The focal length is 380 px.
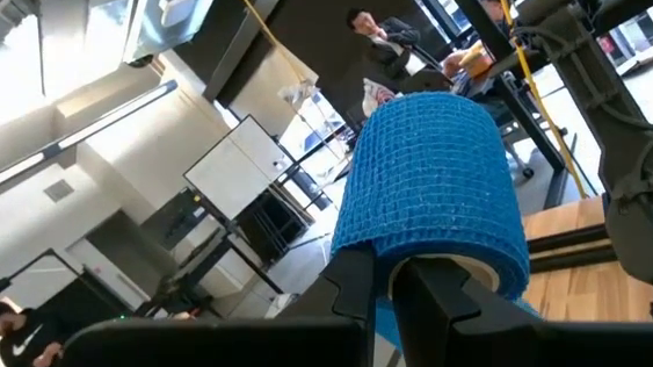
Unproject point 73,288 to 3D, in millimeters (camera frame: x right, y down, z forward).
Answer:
(-2225, 925, 3399)

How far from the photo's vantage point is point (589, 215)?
2.260ft

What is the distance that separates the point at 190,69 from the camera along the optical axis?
4411mm

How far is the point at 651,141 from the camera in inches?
12.76

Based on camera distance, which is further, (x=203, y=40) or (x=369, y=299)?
(x=203, y=40)

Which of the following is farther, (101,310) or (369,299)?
(101,310)

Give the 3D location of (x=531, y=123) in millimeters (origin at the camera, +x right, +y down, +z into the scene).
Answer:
(1159, -337, 2043)

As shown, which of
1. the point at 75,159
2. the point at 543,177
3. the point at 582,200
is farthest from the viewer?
the point at 75,159

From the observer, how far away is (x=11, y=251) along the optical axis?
3.550 m

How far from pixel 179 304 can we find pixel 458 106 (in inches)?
139.21

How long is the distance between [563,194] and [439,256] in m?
2.272

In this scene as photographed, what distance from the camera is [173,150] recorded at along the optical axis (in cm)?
417.7

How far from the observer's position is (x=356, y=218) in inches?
3.74

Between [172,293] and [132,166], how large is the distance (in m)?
1.541

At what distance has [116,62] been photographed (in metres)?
3.484

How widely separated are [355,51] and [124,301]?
10.444 feet

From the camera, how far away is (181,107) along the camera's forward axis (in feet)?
14.060

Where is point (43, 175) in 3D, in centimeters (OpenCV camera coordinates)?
(-279.2, -7.5, 381.9)

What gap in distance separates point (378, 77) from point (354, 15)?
0.567 metres

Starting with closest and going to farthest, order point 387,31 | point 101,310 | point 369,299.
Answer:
point 369,299 < point 387,31 < point 101,310

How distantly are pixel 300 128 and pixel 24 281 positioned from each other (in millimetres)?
2789

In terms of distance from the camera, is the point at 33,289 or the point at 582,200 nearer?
the point at 582,200

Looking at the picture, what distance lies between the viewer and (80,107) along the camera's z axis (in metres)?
3.697
